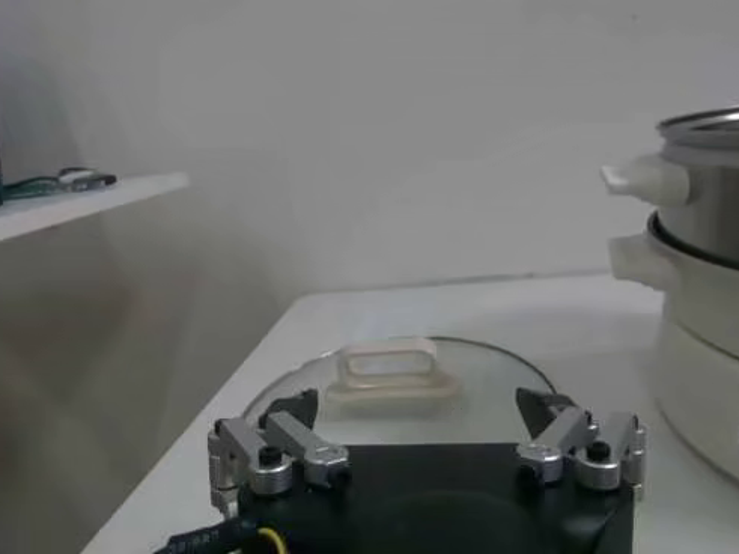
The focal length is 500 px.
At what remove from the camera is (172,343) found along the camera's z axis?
859 millimetres

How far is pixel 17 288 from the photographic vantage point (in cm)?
87.9

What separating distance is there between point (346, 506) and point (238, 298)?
69.6cm

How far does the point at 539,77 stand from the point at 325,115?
286mm

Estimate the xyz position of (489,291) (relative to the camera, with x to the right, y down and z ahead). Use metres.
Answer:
(0.167, 0.020, 0.678)

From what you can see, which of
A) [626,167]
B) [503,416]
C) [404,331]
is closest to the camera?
[626,167]

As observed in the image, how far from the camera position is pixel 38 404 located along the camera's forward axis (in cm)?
95.9

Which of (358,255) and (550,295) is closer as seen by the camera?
(550,295)

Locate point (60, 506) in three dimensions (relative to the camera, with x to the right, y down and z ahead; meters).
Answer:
(-0.641, 0.477, 1.045)

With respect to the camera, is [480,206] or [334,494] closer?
[334,494]

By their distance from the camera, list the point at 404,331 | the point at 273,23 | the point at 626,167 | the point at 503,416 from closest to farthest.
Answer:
1. the point at 626,167
2. the point at 503,416
3. the point at 404,331
4. the point at 273,23

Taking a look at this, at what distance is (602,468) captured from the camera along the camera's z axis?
144mm

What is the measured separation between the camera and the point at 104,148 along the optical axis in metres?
0.768

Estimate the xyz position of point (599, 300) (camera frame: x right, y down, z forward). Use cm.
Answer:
(28.7, 2.9, 60.0)

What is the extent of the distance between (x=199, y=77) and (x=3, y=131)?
0.346m

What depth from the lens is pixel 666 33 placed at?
1.891 feet

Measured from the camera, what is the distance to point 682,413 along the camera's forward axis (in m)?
0.334

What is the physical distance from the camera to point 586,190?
0.654m

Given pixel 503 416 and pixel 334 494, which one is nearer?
pixel 334 494

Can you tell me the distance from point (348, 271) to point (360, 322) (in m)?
0.138

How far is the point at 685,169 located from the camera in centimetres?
29.0

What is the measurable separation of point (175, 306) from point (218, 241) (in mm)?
146

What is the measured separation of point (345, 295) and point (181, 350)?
32.3cm
